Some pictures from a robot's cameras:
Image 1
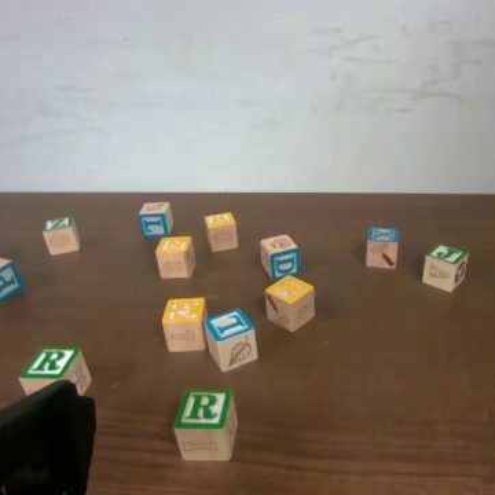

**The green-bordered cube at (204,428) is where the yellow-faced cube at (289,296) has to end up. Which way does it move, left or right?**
left

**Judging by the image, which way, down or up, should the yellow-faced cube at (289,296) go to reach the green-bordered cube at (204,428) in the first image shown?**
down

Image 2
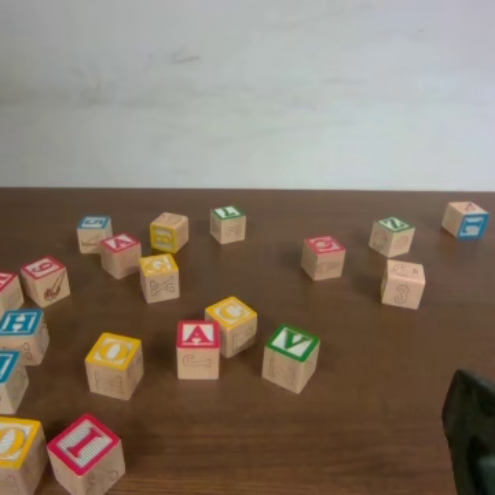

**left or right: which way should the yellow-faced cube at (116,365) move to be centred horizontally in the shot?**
right

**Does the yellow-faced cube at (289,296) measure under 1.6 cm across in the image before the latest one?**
No

